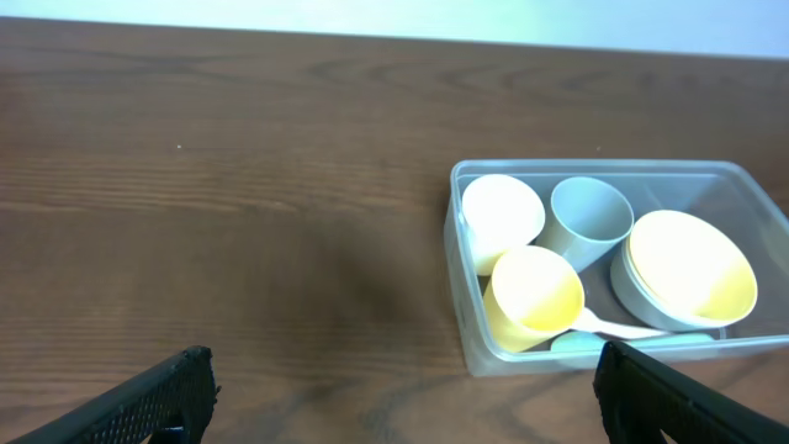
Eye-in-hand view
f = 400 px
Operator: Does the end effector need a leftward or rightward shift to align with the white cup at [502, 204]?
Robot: Should be right.
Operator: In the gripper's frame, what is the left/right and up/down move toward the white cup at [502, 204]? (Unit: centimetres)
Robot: The gripper should go 9.8 centimeters to the right and 7.7 centimeters down.
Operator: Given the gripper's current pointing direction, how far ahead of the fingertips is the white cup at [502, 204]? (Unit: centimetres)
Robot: Looks like 27.3 centimeters.
